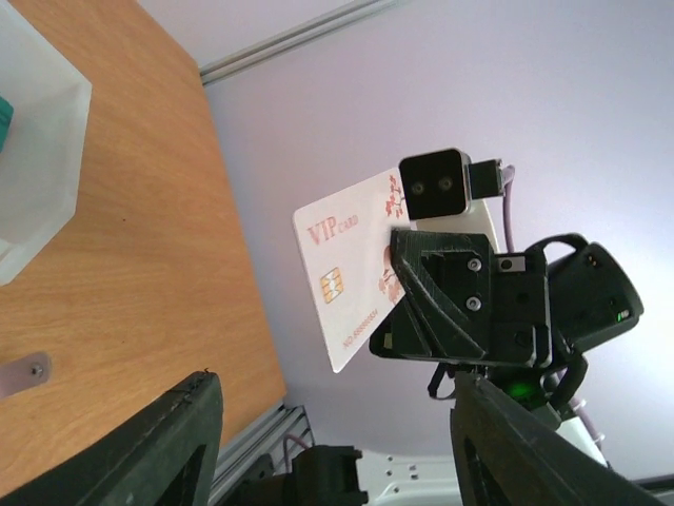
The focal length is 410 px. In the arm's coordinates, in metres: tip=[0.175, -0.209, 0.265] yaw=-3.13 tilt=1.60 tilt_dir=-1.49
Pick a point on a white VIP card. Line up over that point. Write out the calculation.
White VIP card: pixel (342, 231)
Spot straight below the gripper: left of the picture
Gap right in the picture ≈ -0.019 m, after correcting for the viewing angle (in raw pixels, the point is right of the landing spot)
Gap up in the picture ≈ 0.055 m
Picture right, in the arm's axes = (cos(yaw), sin(yaw)) = (cos(-3.13), sin(-3.13)) = (-1.000, -0.012)
Picture up, in the arm's axes = (-sin(yaw), cos(yaw)) = (0.012, -1.000)
Move = gap right * picture right + gap up * picture up = -0.019 * (-1.000, -0.012) + 0.055 * (0.012, -1.000) = (0.020, -0.055) m
Target = tip + move = (0.175, -0.209) + (0.020, -0.055) = (0.195, -0.264) m
Distance to move = sqrt(0.020^2 + (-0.055)^2) = 0.059 m
Lined up before the move (within 0.02 m)? 0.059 >= 0.02, so no
